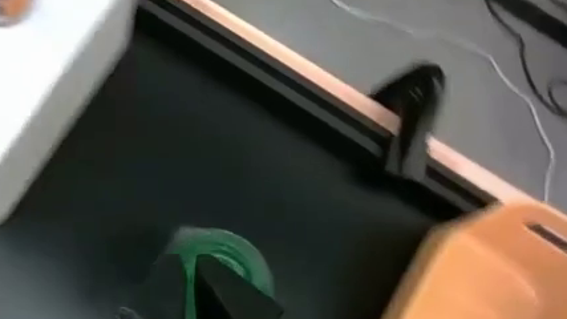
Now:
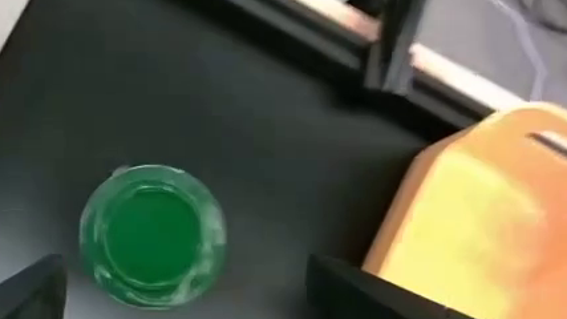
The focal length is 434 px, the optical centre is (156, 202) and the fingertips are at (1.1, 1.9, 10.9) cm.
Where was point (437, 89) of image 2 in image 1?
[448, 178]
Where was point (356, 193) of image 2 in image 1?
[374, 260]
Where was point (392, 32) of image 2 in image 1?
[409, 130]
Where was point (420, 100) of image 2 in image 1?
[432, 185]
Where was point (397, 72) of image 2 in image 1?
[414, 162]
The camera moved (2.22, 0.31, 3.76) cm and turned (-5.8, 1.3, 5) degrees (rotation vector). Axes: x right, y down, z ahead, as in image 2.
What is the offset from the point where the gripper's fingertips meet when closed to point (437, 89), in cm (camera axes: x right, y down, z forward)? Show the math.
Match in image 1: (448, 178)
Lens distortion: small
Corrected for the turn = (448, 178) rotated by (5.8, -1.3, -5) degrees = (433, 109)
Parallax in y = 109 - 89 = 20 px
Pixels from centre = 109 - 202 = -93 px
Depth = (focal length × move down - pixels from centre × move ahead) / parallax = (434 × 0.31 - (-93) × 3.76) / 20 = (134.54 - (-349.68)) / 20 = 484.22 / 20 = 24.2 cm
Right of the camera ≈ 15.9 cm
Down from the camera ≈ -6.4 cm
From the fingertips = (right, down, depth) - fingertips = (15.9, -6.4, 24.2) - (1.1, 1.9, 10.9) = (14.8, -8.3, 13.3) cm
Is that point where the fingertips would close? no
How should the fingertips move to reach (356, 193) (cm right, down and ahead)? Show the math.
Match in image 1: (374, 260)
Lens distortion: small
Corrected for the turn = (374, 260) rotated by (5.8, -1.3, -5) degrees = (363, 197)
Parallax in x = 363 - 356 = 7 px, too small to triangulate
Estimated depth ≈ 24.8 cm
Right of the camera = (x - centre x) × depth / focal length = (356 - 156) × 24.8 / 434 = 11.4 cm
Down from the camera = (y - centre y) × depth / focal length = (193 - 202) × 24.8 / 434 = -0.5 cm
From the fingertips = (right, down, depth) - fingertips = (11.4, -0.5, 24.8) - (1.1, 1.9, 10.9) = (10.3, -2.4, 13.9) cm
Is that point where the fingertips would close? no
